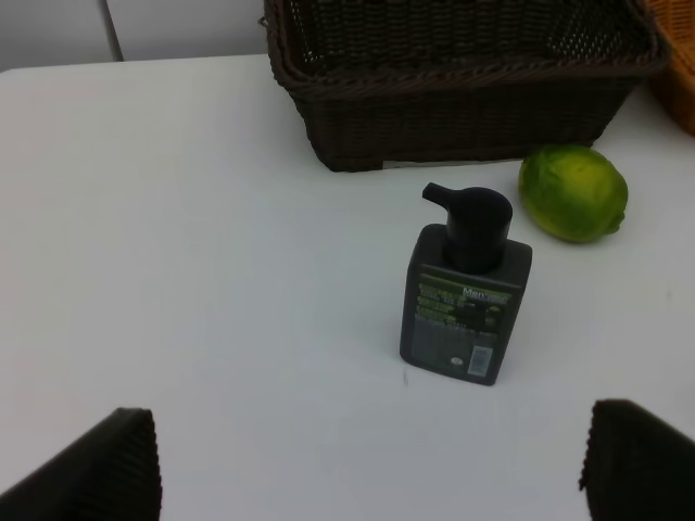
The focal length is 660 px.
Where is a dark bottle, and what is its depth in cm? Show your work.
Pixel: (467, 270)
Edges: (409, 272), (523, 293)
Size in the image = sqrt((523 - 409)^2 + (293 - 272)^2) = 116 px
Real size: about 6.1 cm
Depth = focal length * real size / size in the image = 660 * 6.1 / 116 = 34.7 cm
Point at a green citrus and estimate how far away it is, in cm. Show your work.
Pixel: (572, 190)
Edges: (573, 145), (573, 241)
Size in the image = 241 - 145 = 96 px
Real size: about 6.9 cm
Depth = focal length * real size / size in the image = 660 * 6.9 / 96 = 47.4 cm
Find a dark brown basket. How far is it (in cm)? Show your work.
Pixel: (392, 80)
Edges: (281, 85), (635, 85)
Size in the image = 635 - 281 = 354 px
Real size: about 26.0 cm
Depth = focal length * real size / size in the image = 660 * 26.0 / 354 = 48.5 cm
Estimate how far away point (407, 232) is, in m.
0.498
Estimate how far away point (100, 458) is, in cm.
9.8
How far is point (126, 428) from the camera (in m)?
0.108
